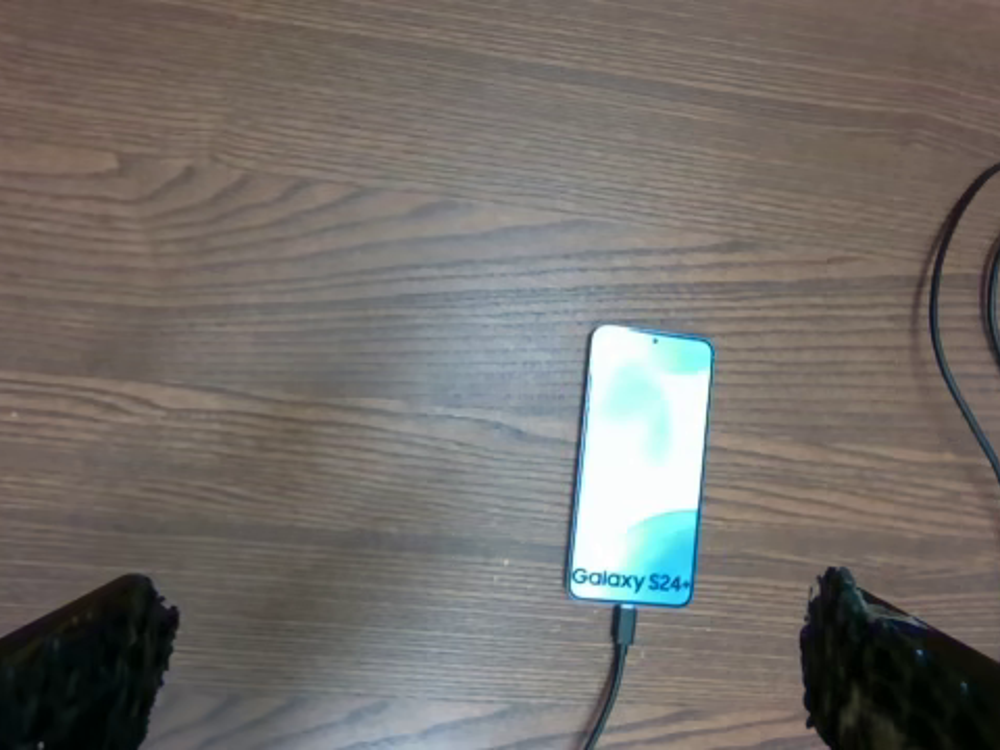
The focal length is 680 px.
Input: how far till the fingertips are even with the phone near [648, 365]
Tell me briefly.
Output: 29.1 centimetres or so.
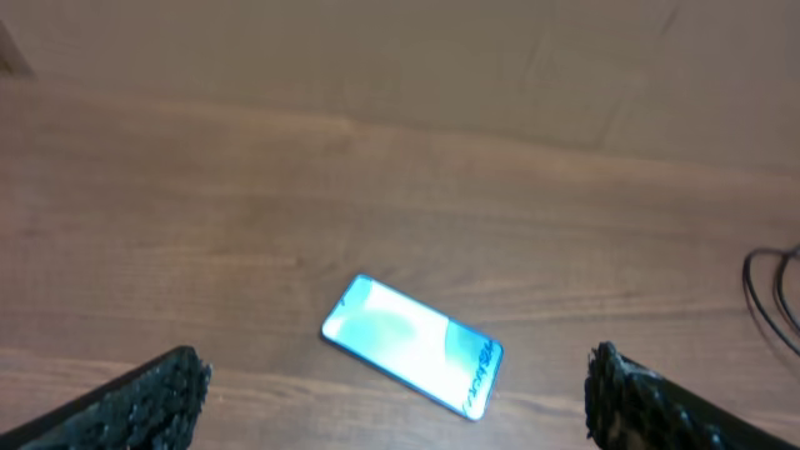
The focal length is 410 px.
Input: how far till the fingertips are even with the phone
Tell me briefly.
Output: 22.0 centimetres or so.
